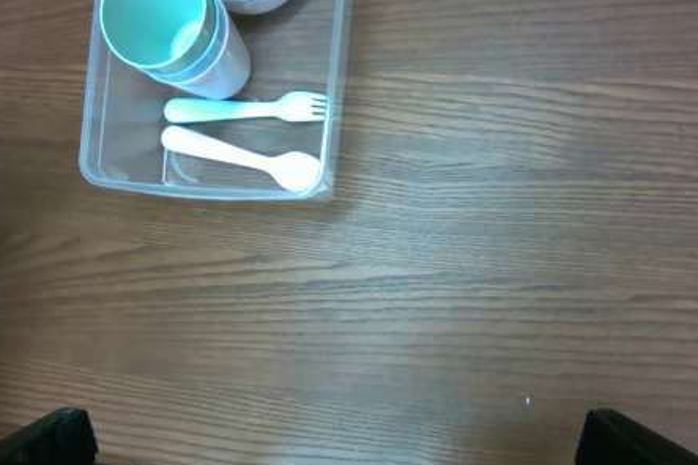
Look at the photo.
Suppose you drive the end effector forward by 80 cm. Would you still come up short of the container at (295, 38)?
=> No.
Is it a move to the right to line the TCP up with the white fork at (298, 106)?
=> No.
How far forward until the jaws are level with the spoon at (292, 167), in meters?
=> 0.345 m.
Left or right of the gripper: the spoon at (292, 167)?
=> Left.
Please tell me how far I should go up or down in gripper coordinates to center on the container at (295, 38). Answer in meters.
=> Up by 0.055 m.
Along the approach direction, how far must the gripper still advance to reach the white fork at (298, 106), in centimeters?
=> 36.5 cm.
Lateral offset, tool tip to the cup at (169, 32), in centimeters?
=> Left by 12.3 cm.
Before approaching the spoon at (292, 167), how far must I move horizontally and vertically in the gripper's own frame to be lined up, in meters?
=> Left by 0.032 m / down by 0.042 m.
